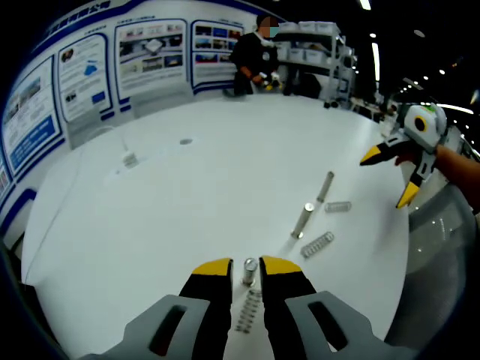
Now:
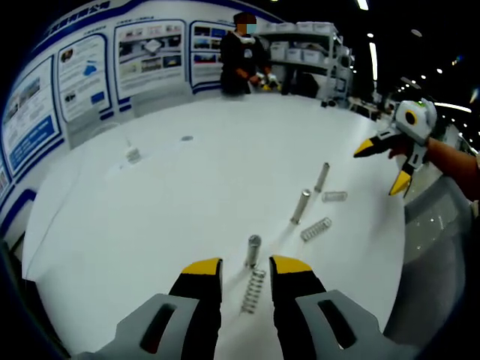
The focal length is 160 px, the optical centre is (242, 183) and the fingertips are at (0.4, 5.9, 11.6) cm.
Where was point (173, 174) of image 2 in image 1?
[171, 180]
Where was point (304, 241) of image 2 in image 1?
[305, 257]
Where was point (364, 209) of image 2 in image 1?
[368, 220]
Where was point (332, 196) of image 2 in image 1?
[335, 206]
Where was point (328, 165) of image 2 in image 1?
[332, 174]
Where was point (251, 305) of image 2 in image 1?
[247, 325]
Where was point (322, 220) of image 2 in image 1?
[324, 235]
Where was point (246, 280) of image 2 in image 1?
[243, 299]
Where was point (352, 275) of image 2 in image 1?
[354, 288]
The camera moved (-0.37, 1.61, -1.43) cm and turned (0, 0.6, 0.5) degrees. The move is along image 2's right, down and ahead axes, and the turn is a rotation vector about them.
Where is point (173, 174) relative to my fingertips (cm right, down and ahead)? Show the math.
Match in image 1: (171, 180)
Lens distortion: small
Without the rotation = (171, 180) rotated by (0, -0.6, -0.5) degrees = (169, 181)
Shift in y = 181 - 174 = 7 px, too small to triangulate
Depth: about 30.1 cm
Right of the camera: about -13.9 cm
Down from the camera: about -1.9 cm
From the fingertips = (right, down, depth) - fingertips = (-13.9, -1.9, 30.1) - (0.4, 5.9, 11.6) = (-14.3, -7.8, 18.5) cm
If I closed now, would that point be between the fingertips? no
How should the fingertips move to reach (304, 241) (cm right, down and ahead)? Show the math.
Match in image 1: (305, 257)
Lens distortion: too large to triangulate
Depth: about 19.3 cm
Right of the camera: about 8.4 cm
Down from the camera: about 7.7 cm
From the fingertips = (right, down, depth) - fingertips = (8.4, 7.7, 19.3) - (0.4, 5.9, 11.6) = (8.0, 1.8, 7.7) cm
If I closed now, would that point be between the fingertips? no
